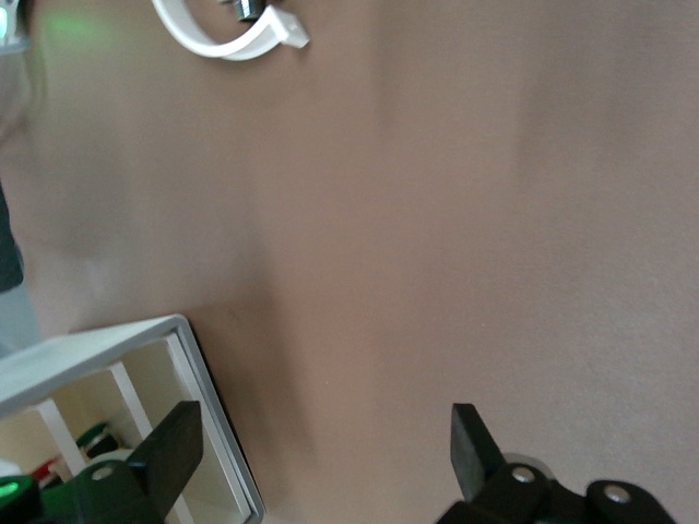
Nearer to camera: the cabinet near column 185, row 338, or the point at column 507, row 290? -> The point at column 507, row 290.
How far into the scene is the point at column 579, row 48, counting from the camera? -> 0.220 m.
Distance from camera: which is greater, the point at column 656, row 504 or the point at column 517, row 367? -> The point at column 517, row 367.
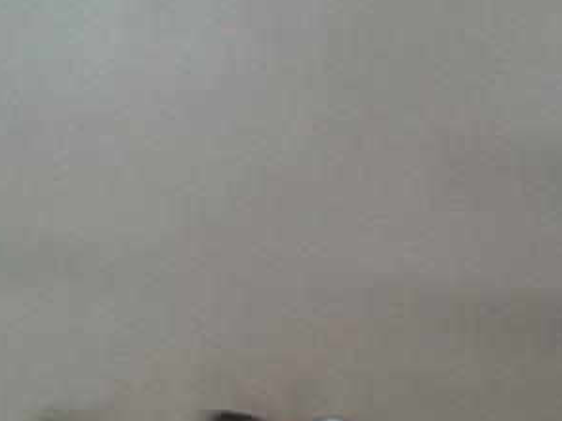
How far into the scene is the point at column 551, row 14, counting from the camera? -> 0.459 m.
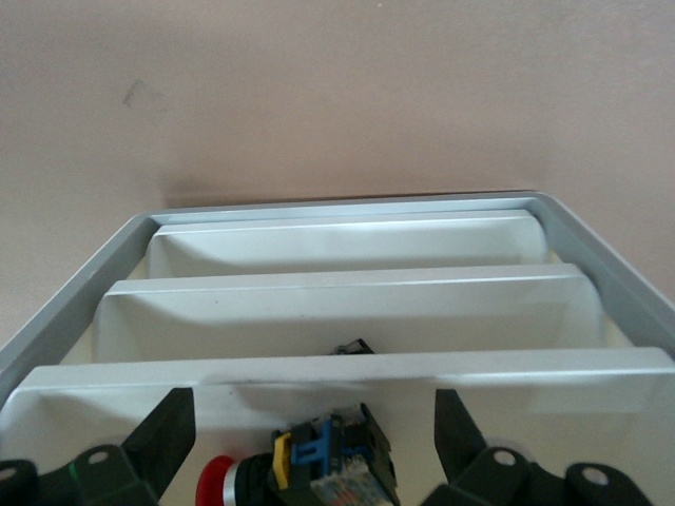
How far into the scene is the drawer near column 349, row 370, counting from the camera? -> 0.155 m.
